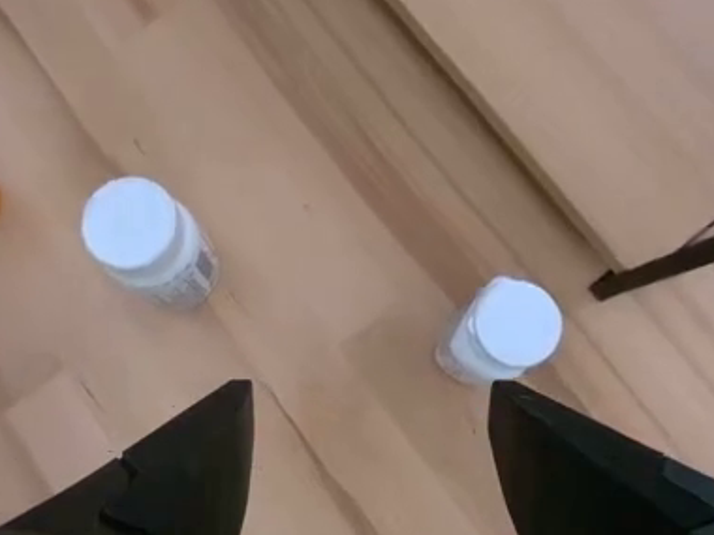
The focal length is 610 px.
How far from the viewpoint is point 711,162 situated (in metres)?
0.340

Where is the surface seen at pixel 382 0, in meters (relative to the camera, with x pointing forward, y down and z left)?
(0.405, -0.172, -0.016)

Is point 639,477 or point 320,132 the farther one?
point 320,132

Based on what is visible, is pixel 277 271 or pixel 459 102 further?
pixel 459 102

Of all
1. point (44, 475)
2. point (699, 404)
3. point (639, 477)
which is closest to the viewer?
point (639, 477)

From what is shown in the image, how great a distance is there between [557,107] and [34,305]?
32.1 centimetres

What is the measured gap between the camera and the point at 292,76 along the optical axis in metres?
0.391

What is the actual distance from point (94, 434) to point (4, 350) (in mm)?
75

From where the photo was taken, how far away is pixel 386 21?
1.319ft

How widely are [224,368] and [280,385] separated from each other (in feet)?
0.112

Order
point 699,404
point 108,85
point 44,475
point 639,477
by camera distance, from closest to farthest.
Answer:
1. point 639,477
2. point 44,475
3. point 699,404
4. point 108,85

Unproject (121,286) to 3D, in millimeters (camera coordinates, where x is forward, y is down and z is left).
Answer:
(357, 11, 141)

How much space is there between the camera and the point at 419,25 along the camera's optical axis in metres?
0.355

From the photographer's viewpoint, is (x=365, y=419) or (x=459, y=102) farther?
(x=459, y=102)

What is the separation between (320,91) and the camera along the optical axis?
38.9 centimetres

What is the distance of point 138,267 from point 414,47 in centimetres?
23.4

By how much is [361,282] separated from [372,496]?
0.122 m

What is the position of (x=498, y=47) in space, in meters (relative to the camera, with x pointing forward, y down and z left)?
(0.351, -0.122, -0.078)

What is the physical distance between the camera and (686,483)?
2.72 inches

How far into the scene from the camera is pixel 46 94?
15.05 inches

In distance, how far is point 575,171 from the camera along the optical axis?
33.6 centimetres

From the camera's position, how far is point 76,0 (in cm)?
39.8

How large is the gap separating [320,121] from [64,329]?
200 mm
